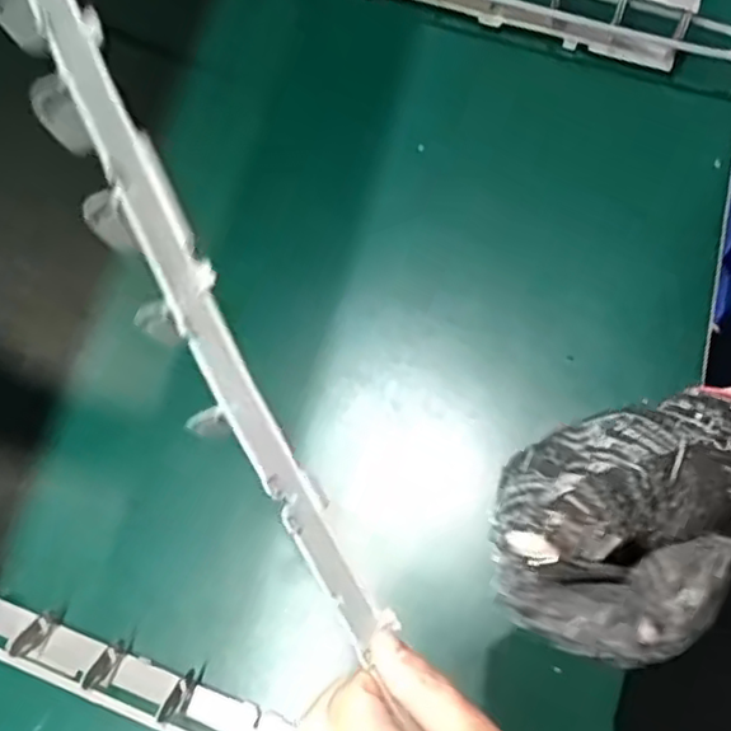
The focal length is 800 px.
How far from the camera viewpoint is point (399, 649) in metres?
0.314

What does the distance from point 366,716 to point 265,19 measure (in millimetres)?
534

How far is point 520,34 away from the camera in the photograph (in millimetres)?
614

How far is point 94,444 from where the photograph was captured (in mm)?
547

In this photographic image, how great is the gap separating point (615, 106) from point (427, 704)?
470 mm

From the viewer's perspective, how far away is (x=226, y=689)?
1.557 ft

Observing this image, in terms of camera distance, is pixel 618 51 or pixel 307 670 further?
pixel 618 51

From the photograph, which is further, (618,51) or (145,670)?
(618,51)

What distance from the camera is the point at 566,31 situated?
59.7cm

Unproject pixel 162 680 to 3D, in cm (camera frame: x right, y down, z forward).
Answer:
(-12.0, 18.9, 47.8)

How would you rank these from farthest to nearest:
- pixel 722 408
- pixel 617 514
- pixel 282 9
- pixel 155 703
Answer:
pixel 282 9 > pixel 155 703 > pixel 722 408 > pixel 617 514

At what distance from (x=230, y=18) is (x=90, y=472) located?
0.360m

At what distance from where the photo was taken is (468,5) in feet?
2.024

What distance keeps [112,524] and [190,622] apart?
0.083 meters

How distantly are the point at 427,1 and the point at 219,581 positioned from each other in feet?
1.468

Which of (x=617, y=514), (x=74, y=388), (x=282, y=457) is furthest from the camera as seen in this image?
(x=74, y=388)

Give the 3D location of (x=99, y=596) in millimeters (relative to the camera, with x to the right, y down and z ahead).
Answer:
(-162, 144, 502)

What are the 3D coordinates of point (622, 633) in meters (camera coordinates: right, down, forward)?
(0.070, 0.073, 0.207)

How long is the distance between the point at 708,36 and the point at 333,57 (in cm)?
27.6

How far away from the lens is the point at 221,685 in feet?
1.560

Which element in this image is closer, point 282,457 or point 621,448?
point 621,448

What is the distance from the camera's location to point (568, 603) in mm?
214

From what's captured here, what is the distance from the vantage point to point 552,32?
0.605 metres
